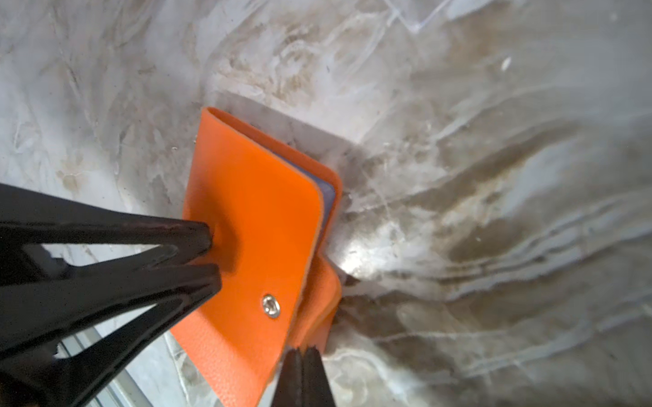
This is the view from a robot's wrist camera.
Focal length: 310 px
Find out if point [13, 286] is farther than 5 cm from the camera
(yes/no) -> Yes.
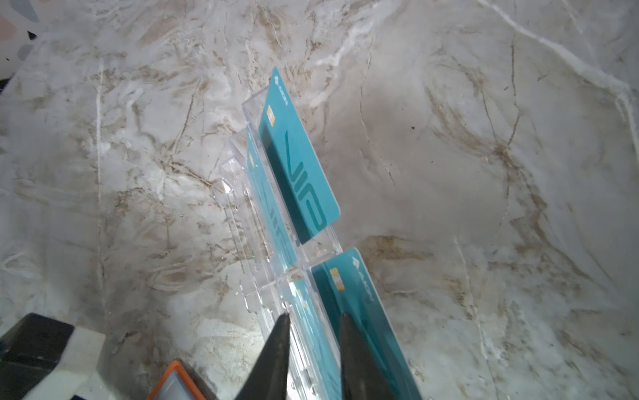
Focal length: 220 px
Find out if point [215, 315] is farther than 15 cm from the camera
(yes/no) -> Yes.
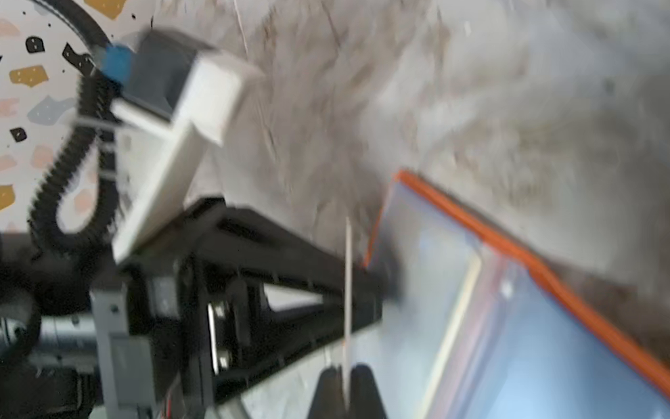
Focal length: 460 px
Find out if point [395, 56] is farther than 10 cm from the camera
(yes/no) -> Yes.
